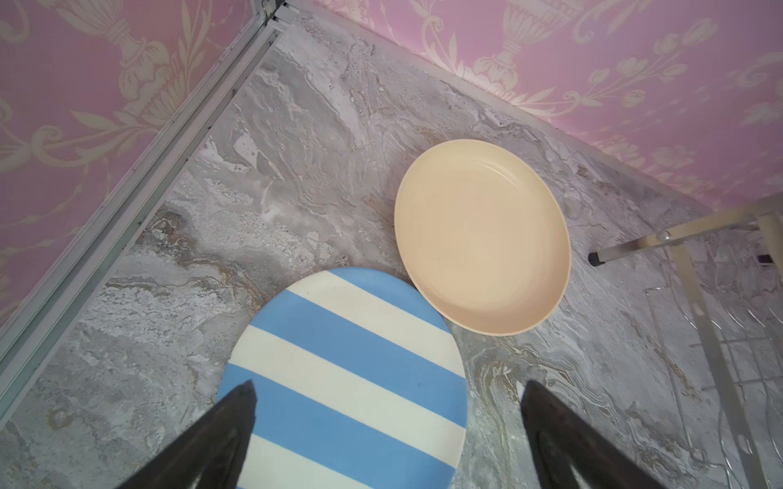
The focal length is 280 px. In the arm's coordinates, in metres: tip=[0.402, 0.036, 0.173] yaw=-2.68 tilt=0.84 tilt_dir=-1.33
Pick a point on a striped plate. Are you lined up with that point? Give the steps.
Striped plate: at (347, 359)
Where the gripper would land if lowered vertically: (343, 366)
Offset right in the image ≈ 0.003 m
Offset up in the image ≈ 0.006 m
Image right, in the arm's axes = (cos(yaw), sin(yaw)) = (cos(-2.68), sin(-2.68)) = (-0.895, -0.445)
Image up, in the arm's axes = (-sin(yaw), cos(yaw)) = (0.445, -0.895)
Move = offset right * image right + offset up * image up = 0.003 * (-0.895, -0.445) + 0.006 * (0.445, -0.895) = (0.000, -0.007) m
Goal = tip + move = (0.402, 0.036) + (0.000, -0.007) = (0.402, 0.029) m
Distance to move = sqrt(0.000^2 + (-0.007)^2) = 0.007 m
Lined up (within 0.02 m)? 0.007 < 0.02, so yes
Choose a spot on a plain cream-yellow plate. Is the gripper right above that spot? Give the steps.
Plain cream-yellow plate: at (482, 237)
Where the gripper would land if lowered vertically: (343, 366)
Offset right in the image ≈ 0.148 m
Offset up in the image ≈ 0.122 m
Image right, in the arm's axes = (cos(yaw), sin(yaw)) = (cos(-2.68), sin(-2.68)) = (-0.895, -0.445)
Image up, in the arm's axes = (-sin(yaw), cos(yaw)) = (0.445, -0.895)
Move = offset right * image right + offset up * image up = 0.148 * (-0.895, -0.445) + 0.122 * (0.445, -0.895) = (-0.078, -0.175) m
Goal = tip + move = (0.402, 0.036) + (-0.078, -0.175) = (0.324, -0.139) m
Distance to move = sqrt((-0.078)^2 + (-0.175)^2) = 0.192 m
Lined up (within 0.02 m)? 0.192 >= 0.02, so no
